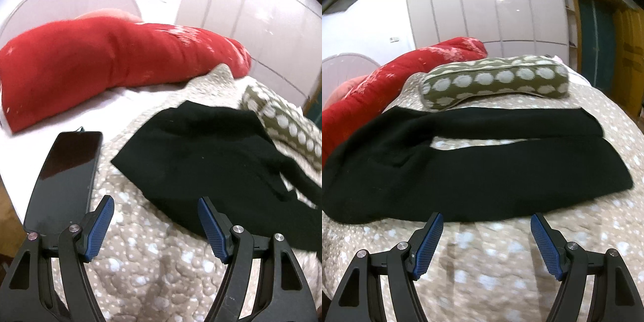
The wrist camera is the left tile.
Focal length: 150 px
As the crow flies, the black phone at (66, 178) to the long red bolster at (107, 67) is 20.6 centimetres.
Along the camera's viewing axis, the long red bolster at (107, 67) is 22.7 centimetres out.
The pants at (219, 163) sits 21.1 centimetres from the camera.
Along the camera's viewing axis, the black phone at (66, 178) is 14.8 centimetres out.
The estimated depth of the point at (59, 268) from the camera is 9.6 centimetres.
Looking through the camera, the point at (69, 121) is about 23.3 centimetres away.
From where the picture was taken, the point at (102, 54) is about 19.9 centimetres away.
